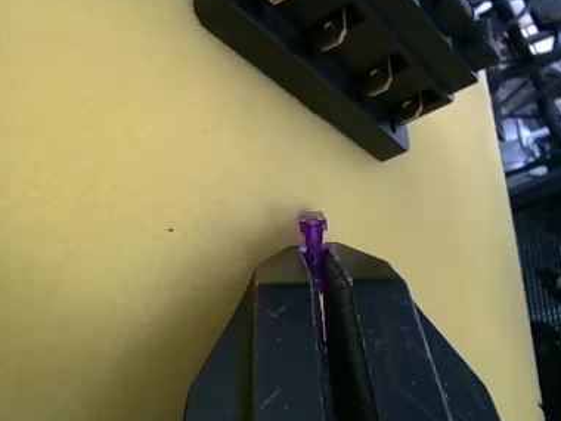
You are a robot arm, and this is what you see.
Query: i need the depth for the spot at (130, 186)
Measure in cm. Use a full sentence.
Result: The estimated depth of the spot at (130, 186) from the camera is 8.1 cm.
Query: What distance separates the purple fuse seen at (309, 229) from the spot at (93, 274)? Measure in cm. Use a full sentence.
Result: The segment joining the purple fuse seen at (309, 229) and the spot at (93, 274) has a length of 4.4 cm.
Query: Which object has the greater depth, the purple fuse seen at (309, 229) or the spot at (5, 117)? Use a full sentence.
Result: Of the purple fuse seen at (309, 229) and the spot at (5, 117), the camera is farther from the purple fuse seen at (309, 229).
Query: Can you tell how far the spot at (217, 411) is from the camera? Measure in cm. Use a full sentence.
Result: The spot at (217, 411) lies at roughly 6.5 cm from the camera.
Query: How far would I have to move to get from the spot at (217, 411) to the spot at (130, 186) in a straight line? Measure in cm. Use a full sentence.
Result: Measured point to point, the spot at (217, 411) and the spot at (130, 186) are 3.4 cm apart.
